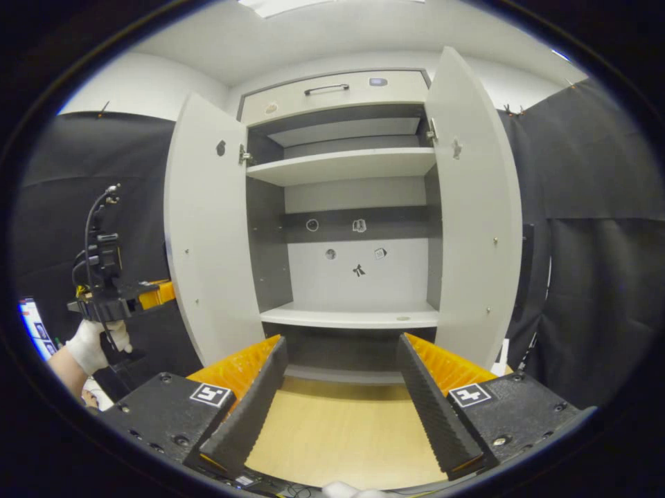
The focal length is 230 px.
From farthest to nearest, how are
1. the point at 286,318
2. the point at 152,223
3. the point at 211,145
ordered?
the point at 152,223, the point at 286,318, the point at 211,145

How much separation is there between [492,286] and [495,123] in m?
0.23

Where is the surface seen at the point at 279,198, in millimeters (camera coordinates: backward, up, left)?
(-776, 208, 194)

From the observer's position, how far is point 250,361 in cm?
10.9

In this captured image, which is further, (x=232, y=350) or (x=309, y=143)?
(x=309, y=143)

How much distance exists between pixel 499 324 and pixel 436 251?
1.425ft

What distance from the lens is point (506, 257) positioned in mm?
191

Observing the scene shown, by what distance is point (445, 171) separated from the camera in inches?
14.83

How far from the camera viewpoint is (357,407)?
0.54 m

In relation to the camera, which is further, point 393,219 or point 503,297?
point 393,219

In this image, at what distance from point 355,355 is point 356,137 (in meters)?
0.88

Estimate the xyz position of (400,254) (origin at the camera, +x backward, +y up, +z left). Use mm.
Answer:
(-773, -24, -246)

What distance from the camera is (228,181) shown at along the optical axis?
0.46m

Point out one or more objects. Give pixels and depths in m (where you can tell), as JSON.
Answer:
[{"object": "wooden floor", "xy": [345, 436]}, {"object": "grey double-door shoe cabinet", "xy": [345, 173], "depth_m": 0.619}]

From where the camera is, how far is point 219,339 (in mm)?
409

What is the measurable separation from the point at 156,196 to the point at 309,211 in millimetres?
816

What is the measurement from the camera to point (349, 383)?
596mm

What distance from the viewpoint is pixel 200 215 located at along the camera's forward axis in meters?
0.38
